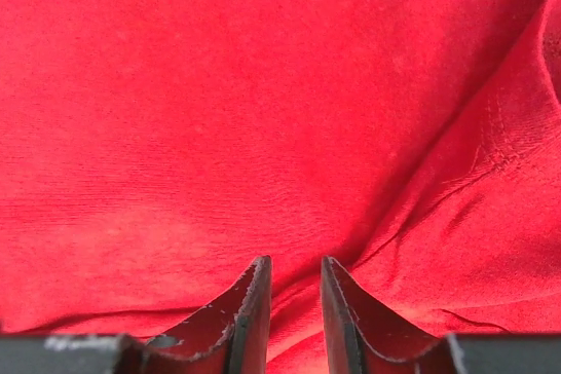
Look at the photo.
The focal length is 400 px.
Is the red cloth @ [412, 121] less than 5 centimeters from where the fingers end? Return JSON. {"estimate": false}
